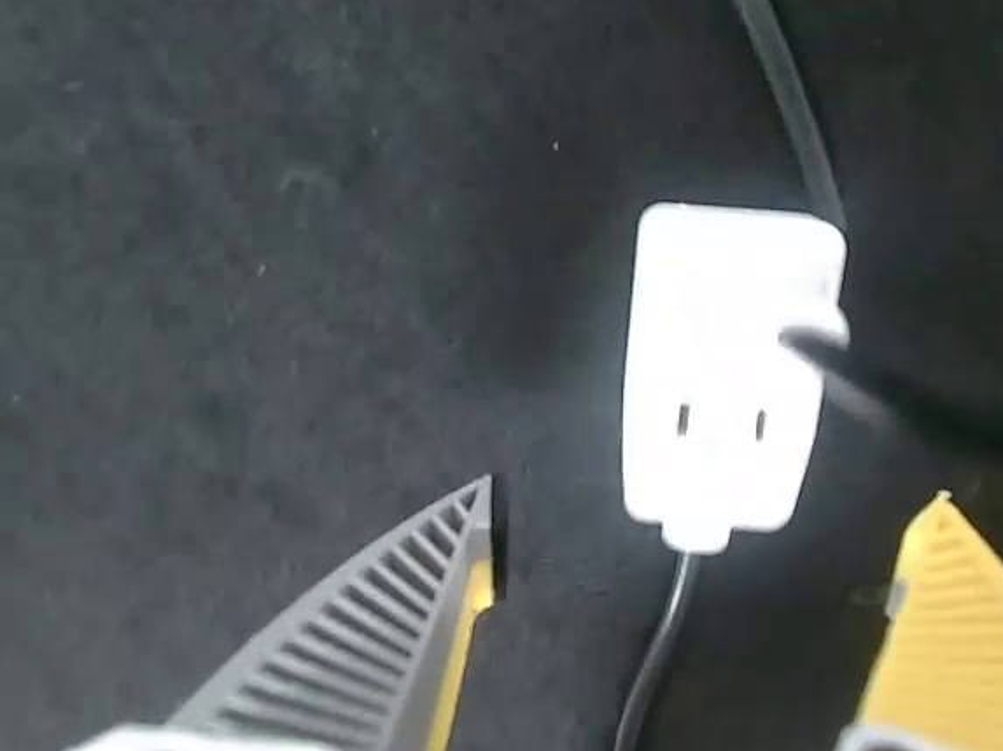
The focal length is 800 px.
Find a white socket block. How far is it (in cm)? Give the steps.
Location: (729, 380)
Edge pixels: (625, 372), (821, 390)
Span in pixels = √((821 − 625)² + (390 − 372)²) = 197 px
Physical span ≈ 3.0 cm
Distance from the camera = focal length × physical span / span in pixels = 800 × 3.0 / 197 = 12.2 cm
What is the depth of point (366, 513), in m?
0.15
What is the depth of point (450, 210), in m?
0.14
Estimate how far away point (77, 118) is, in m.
0.13
